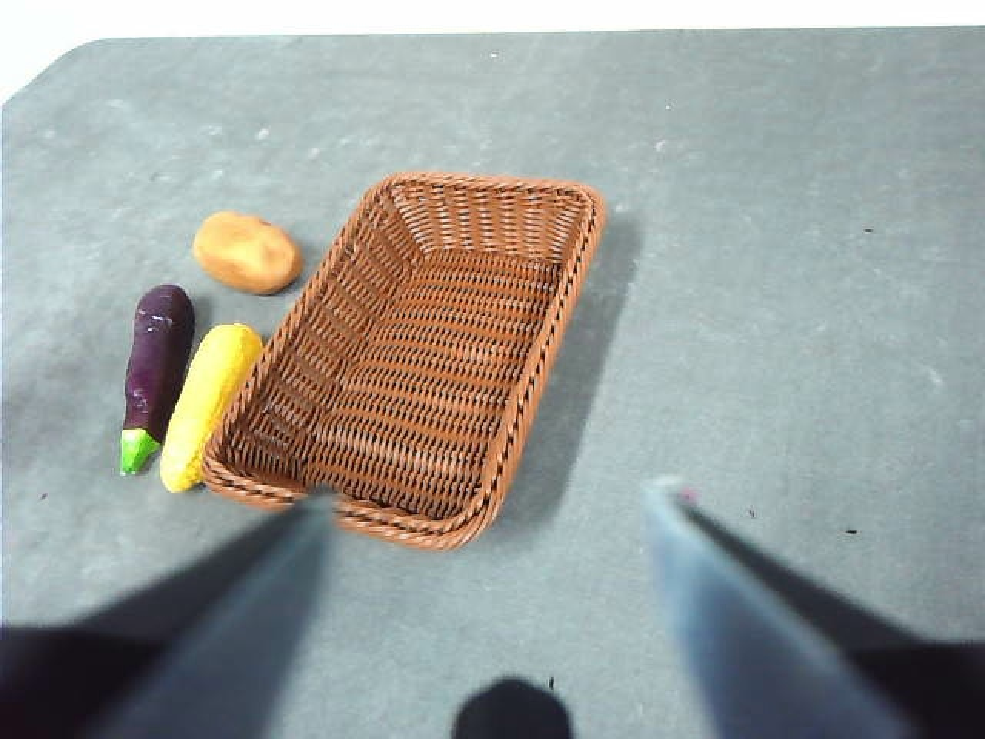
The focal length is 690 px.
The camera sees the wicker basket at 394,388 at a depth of 0.481 meters.
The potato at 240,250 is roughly 0.059 meters across.
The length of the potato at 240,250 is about 0.084 meters.
